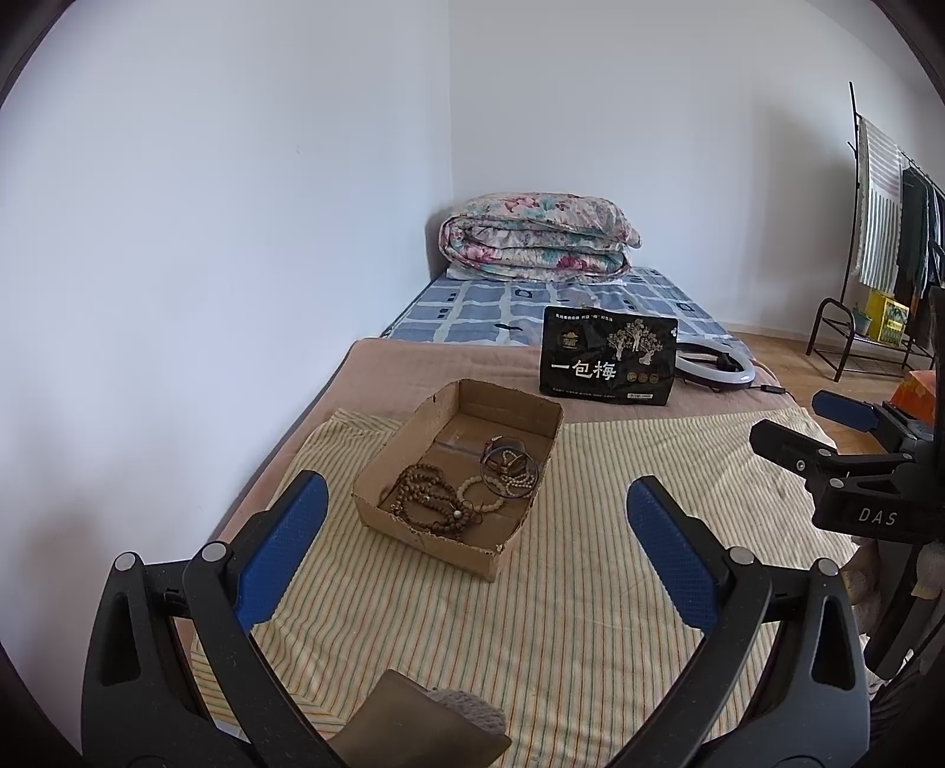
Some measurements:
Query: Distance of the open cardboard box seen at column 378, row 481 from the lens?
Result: 39.3 cm
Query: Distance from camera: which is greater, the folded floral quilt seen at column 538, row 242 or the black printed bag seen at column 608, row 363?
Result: the folded floral quilt
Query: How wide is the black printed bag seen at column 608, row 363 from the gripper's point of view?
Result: 15.1 cm
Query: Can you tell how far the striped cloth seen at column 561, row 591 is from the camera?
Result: 30.6 cm
